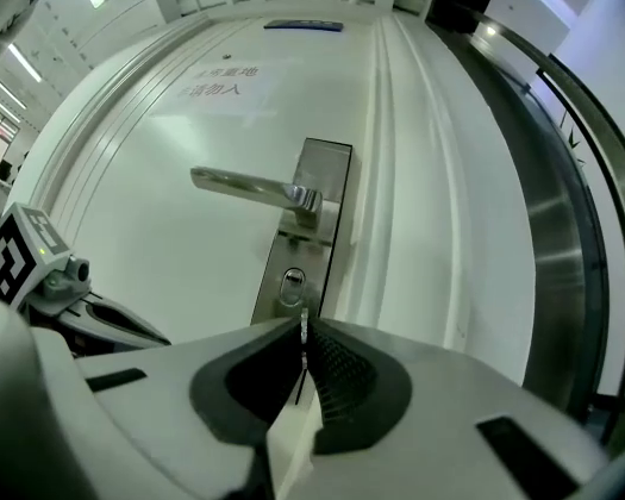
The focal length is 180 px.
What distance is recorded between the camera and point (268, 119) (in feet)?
0.76

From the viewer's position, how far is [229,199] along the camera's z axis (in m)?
0.21

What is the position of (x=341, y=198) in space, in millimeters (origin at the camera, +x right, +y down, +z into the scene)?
(33, -59, 198)

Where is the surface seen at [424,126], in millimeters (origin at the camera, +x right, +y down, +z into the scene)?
(151, -160, 186)

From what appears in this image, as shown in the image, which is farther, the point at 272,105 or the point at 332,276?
the point at 272,105

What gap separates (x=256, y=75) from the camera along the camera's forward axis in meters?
0.26

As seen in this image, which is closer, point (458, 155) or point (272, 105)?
point (458, 155)

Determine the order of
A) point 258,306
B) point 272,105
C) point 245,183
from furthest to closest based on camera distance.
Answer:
point 272,105 > point 258,306 > point 245,183

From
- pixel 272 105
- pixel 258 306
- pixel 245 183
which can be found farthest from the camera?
pixel 272 105

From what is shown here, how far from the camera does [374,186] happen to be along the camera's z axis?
192mm

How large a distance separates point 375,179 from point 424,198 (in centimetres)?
5.9

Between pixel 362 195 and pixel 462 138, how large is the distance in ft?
0.54

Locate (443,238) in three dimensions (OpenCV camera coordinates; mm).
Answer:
(127, -9, 154)

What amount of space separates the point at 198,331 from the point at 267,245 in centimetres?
12.8

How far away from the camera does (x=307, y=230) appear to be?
0.19 metres

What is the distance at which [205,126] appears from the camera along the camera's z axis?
0.749 feet

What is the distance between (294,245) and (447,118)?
0.28 meters

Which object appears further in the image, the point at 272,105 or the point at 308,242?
the point at 272,105

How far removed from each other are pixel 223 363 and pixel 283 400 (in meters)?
0.06

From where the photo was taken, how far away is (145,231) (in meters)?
0.19

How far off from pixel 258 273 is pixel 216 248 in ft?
0.20

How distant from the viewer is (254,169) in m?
0.21

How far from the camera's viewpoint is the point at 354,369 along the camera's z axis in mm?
73
